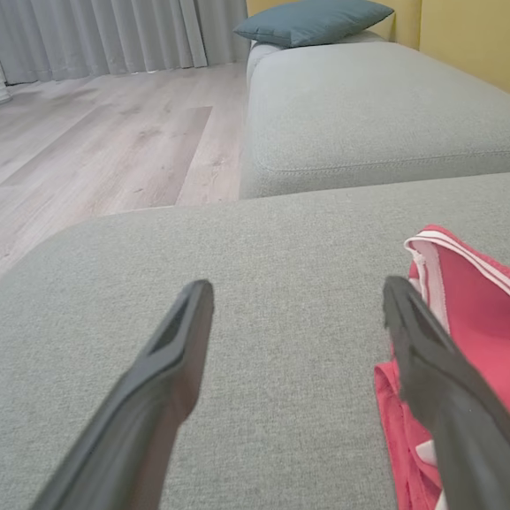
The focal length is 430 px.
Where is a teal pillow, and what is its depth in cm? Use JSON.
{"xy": [314, 21], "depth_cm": 158.7}
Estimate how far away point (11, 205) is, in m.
1.439
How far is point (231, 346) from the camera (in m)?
0.285
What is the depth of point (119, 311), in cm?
33.1
